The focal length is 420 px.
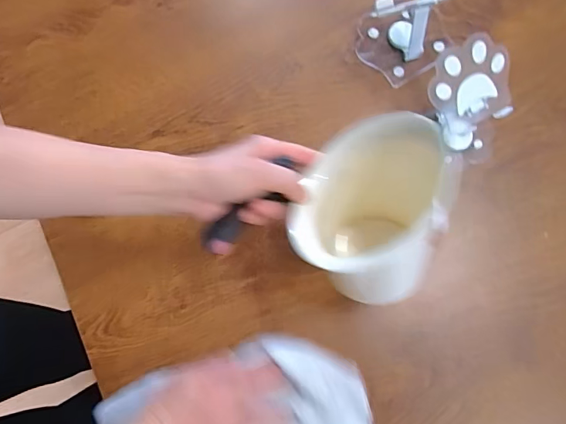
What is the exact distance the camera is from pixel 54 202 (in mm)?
351

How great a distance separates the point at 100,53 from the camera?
2.036 feet

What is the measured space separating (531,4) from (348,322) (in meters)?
0.542

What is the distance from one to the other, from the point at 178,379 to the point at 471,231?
41.0cm

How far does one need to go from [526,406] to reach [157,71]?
652mm

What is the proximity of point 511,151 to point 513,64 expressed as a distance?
13.4 centimetres

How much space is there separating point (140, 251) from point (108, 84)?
0.823ft

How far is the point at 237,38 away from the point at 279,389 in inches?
19.29

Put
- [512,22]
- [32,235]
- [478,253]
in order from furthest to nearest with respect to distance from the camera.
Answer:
1. [32,235]
2. [512,22]
3. [478,253]

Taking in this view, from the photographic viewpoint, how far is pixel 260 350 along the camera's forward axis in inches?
19.49

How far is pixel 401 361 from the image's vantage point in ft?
1.677

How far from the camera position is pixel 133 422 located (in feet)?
1.538

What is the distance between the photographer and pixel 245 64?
61.4 cm

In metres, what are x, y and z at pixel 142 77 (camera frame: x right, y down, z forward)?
(-0.202, -0.195, 0.603)

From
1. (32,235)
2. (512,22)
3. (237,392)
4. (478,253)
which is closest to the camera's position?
(237,392)

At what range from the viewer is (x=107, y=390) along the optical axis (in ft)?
1.688

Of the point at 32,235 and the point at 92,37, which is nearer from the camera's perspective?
the point at 92,37

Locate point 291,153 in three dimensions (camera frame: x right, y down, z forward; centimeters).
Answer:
(0.8, -5.6, 40.1)

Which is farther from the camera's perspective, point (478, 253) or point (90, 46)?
point (90, 46)

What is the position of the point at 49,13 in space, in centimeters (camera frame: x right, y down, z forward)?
(-35.4, -30.0, 63.5)

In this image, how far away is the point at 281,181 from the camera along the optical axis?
0.373 m

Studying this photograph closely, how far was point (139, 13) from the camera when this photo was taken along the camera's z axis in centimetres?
63.3

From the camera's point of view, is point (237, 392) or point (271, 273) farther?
point (271, 273)
